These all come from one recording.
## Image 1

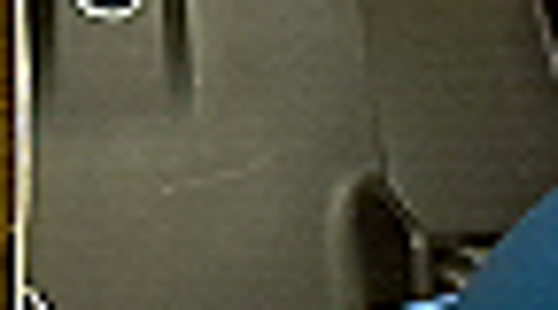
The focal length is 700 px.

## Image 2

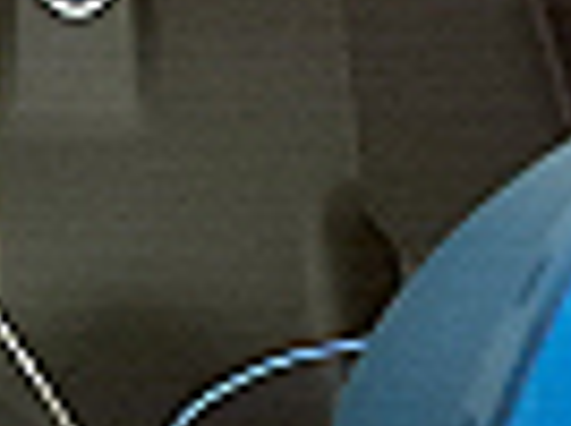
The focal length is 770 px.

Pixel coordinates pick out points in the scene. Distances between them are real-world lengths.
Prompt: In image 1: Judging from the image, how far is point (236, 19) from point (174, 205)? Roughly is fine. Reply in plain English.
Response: Just about 5 inches.

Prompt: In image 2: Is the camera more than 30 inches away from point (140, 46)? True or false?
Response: false

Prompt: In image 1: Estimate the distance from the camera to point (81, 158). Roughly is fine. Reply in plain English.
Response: Approximately 17 inches.

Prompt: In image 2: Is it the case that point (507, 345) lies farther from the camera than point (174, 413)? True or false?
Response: false

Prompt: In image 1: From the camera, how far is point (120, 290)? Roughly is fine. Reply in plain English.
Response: About 16 inches.

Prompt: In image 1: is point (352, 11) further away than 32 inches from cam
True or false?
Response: false

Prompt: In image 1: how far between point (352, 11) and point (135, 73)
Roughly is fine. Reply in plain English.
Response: About 6 inches.

